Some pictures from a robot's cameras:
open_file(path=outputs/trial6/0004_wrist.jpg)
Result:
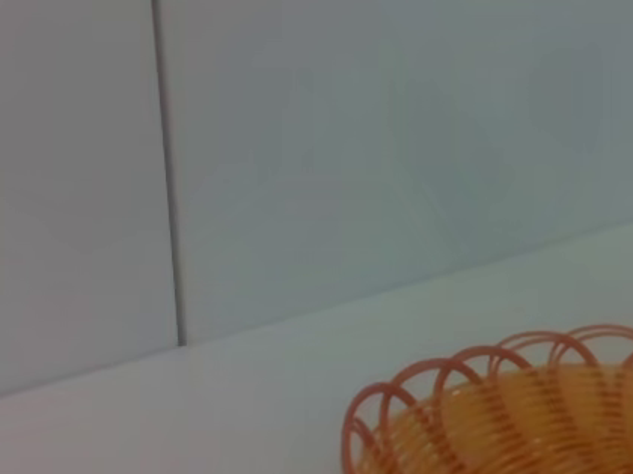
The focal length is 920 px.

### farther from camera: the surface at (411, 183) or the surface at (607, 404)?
The farther one is the surface at (411, 183).

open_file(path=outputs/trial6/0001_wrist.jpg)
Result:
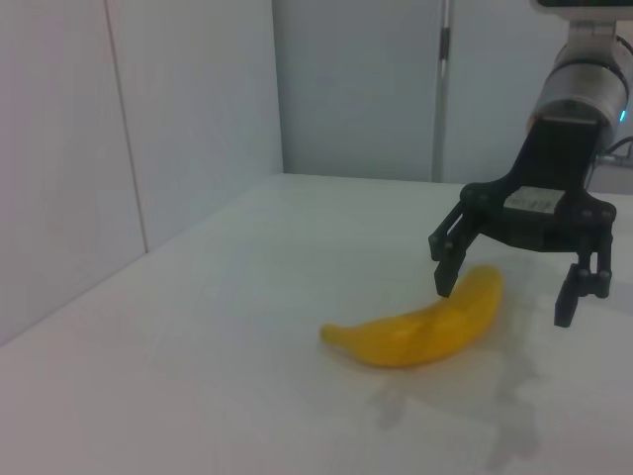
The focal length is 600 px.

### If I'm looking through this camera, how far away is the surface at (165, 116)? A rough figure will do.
Roughly 66 cm.

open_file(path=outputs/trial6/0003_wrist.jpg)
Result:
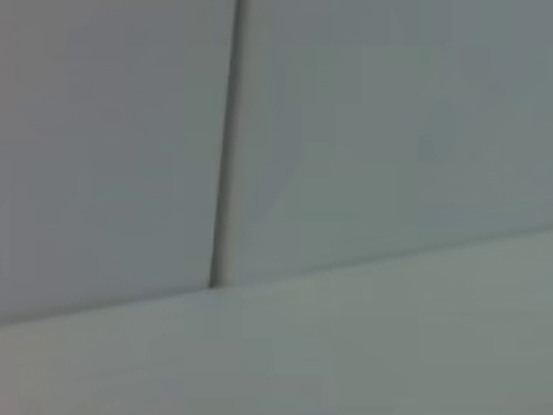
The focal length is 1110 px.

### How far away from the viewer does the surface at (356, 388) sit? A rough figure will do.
Depth: 35 cm.

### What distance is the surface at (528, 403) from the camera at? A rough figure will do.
About 35 cm from the camera.

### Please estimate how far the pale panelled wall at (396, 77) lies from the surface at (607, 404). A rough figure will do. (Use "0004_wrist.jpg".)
About 22 cm apart.

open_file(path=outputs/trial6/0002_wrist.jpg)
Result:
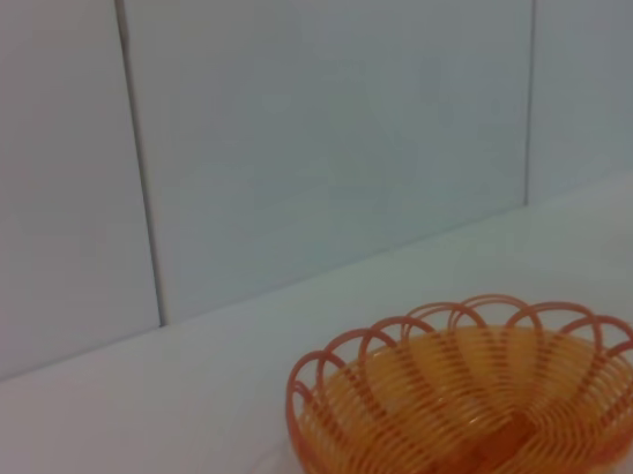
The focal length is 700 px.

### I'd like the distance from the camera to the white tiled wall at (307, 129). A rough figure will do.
Close to 50 cm.

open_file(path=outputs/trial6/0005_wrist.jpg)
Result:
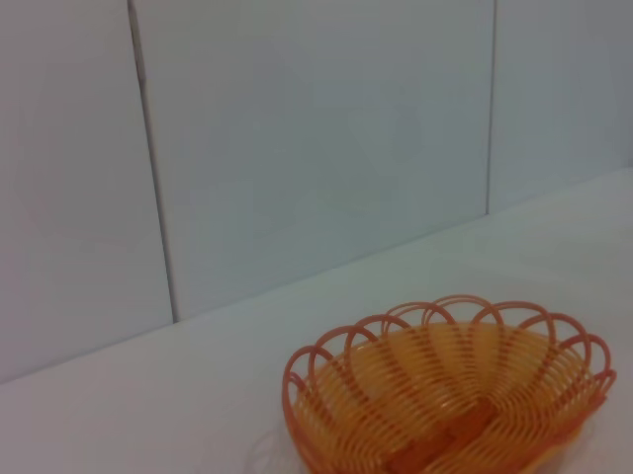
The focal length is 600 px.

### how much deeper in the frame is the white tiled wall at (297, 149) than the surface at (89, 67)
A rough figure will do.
The gap is 12 cm.

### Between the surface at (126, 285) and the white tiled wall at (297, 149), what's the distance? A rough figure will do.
That's roughly 17 cm.

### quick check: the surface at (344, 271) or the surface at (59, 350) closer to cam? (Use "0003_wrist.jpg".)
The surface at (59, 350).

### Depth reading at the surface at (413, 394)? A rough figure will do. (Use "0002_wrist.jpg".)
Approximately 34 cm.

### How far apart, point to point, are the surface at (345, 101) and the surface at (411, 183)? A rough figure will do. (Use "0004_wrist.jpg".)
I get 7 cm.

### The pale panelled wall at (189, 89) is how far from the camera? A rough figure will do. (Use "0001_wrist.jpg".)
Maybe 70 cm.

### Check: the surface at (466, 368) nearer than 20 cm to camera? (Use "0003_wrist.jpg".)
no

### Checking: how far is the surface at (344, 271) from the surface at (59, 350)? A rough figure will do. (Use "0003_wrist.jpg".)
Around 11 cm, point to point.

